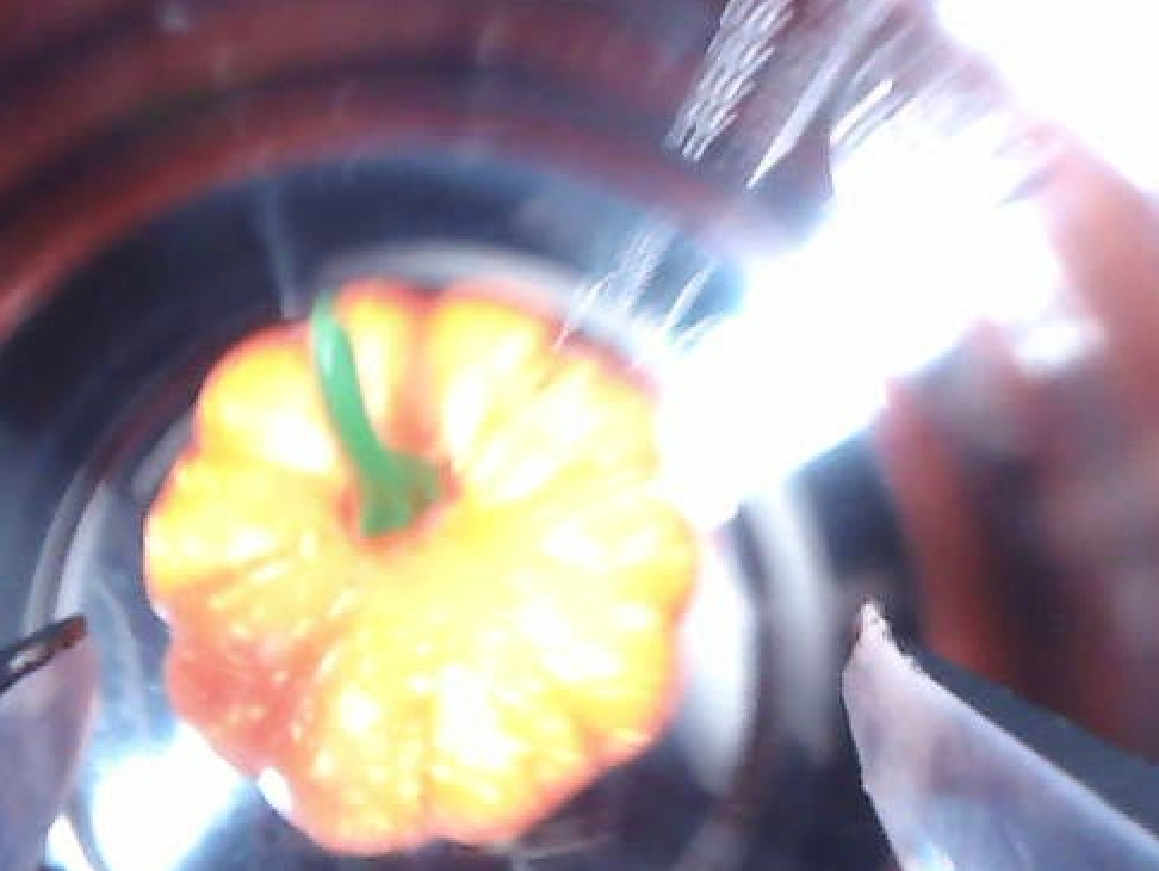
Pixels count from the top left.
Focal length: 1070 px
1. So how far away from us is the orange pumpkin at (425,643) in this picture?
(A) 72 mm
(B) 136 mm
B
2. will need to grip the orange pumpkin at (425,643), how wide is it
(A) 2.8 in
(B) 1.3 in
A
